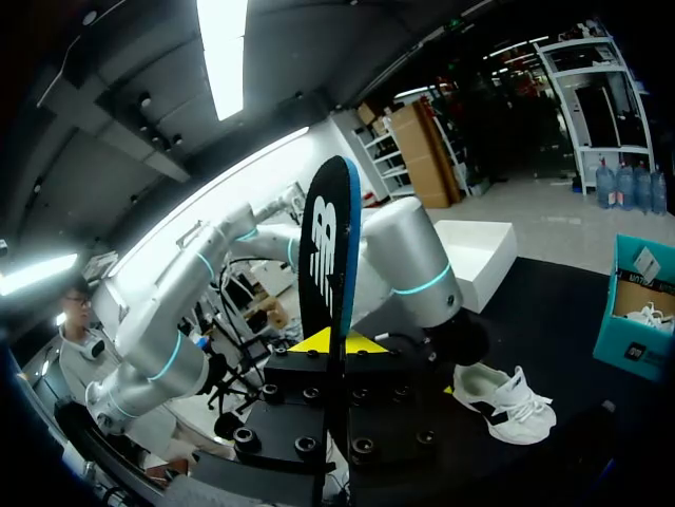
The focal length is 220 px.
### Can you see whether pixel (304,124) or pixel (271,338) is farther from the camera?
Looks like pixel (304,124).

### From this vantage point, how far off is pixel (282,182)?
The depth is 14.7 feet.

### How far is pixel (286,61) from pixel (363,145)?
Around 9.1 feet.

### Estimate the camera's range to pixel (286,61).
It's 8.6 feet away.

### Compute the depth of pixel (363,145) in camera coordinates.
Roughly 16.1 feet from the viewpoint.

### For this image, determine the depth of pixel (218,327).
Its depth is about 6.5 feet.

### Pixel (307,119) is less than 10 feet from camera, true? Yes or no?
No.

